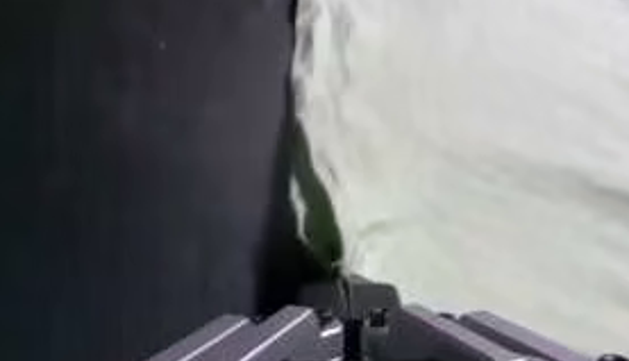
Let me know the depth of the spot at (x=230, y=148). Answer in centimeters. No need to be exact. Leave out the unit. 30
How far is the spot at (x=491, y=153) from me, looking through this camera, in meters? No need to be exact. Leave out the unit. 0.34
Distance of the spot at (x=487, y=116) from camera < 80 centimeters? Yes
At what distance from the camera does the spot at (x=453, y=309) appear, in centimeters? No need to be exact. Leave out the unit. 27
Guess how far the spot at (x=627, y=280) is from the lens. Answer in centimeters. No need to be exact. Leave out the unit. 30
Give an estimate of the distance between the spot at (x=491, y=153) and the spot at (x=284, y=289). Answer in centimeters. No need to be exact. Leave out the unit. 13
